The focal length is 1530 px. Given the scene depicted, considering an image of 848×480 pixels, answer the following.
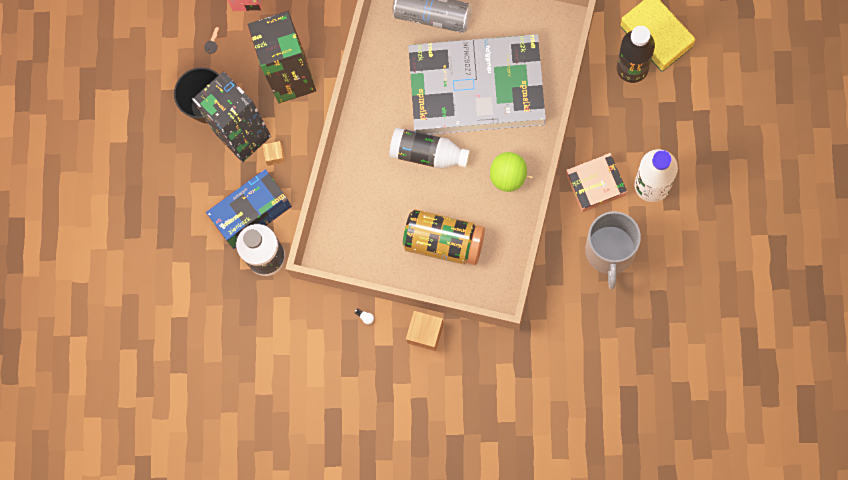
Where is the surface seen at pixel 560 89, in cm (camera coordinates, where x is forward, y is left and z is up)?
(266.4, -23.8, 26.3)

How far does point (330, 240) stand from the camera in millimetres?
2627

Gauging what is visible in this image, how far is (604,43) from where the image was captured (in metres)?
2.68

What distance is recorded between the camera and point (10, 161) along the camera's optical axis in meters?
2.69

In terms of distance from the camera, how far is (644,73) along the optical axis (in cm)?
263.0

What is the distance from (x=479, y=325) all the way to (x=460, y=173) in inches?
10.53

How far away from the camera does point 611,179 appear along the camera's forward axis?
8.525ft

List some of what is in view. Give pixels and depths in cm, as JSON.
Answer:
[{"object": "bottle", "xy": [656, 175], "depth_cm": 248.7}, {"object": "sponge", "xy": [661, 30], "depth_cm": 263.9}]

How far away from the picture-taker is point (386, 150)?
2657 millimetres

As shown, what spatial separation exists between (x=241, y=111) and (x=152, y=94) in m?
0.30

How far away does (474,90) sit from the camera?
263.5cm

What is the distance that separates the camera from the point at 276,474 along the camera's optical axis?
254.8 cm

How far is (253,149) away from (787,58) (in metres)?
0.94

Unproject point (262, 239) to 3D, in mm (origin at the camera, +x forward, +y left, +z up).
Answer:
(2502, 265, 1)

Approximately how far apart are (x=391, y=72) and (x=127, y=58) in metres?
0.47
